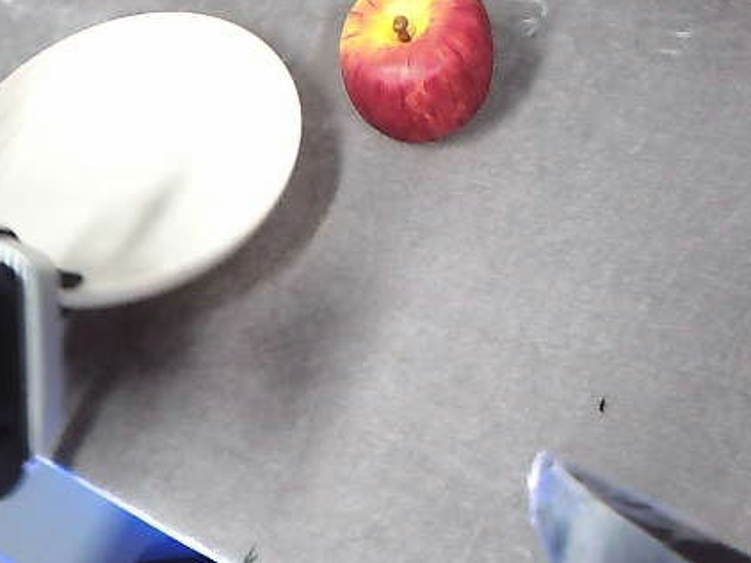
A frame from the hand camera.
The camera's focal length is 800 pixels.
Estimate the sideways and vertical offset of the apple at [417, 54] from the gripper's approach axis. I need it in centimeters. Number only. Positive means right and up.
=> (6.7, 5.4)
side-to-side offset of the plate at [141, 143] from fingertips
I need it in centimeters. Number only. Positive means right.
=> -6.8
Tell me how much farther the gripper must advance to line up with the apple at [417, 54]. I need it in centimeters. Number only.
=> 24.9
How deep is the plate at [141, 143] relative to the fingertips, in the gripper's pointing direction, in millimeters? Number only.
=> 345
